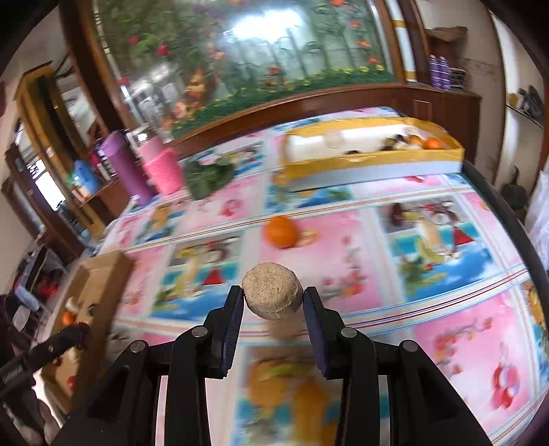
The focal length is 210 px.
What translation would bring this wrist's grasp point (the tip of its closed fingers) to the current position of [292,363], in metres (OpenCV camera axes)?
(0.016, 0.066, 0.019)

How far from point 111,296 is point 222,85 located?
1.29 m

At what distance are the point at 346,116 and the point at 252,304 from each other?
1.614 ft

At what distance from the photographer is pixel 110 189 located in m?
1.28

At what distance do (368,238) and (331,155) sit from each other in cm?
21.0

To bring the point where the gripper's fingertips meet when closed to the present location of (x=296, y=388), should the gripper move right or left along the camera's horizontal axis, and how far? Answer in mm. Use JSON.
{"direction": "right", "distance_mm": 18}

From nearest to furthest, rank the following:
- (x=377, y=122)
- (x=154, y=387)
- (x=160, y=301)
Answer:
1. (x=154, y=387)
2. (x=160, y=301)
3. (x=377, y=122)

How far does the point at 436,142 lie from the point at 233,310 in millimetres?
391

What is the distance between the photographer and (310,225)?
248 millimetres

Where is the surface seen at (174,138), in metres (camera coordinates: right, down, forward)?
(-0.677, -0.685, 1.244)

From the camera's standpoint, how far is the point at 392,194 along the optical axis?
0.784ft

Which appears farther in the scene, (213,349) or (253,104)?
(253,104)

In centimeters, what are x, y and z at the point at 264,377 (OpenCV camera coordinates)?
(-0.5, 11.5, 14.5)

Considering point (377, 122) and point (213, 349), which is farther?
point (377, 122)

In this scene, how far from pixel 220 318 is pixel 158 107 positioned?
5.136 feet

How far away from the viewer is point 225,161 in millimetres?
427

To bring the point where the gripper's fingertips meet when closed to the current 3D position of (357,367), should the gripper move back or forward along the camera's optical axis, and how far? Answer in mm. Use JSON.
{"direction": "back", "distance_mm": 73}

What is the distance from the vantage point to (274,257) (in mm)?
232

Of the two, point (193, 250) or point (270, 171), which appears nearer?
point (193, 250)

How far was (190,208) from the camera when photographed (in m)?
0.38

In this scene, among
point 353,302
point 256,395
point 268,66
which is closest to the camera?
point 256,395

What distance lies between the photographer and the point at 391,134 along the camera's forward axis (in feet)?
1.14

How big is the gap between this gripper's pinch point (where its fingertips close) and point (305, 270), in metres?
0.09

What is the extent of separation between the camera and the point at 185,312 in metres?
0.21

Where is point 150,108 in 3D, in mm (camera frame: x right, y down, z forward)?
(-845, -896, 1099)

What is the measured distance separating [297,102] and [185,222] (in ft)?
3.40

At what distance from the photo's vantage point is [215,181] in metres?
0.40
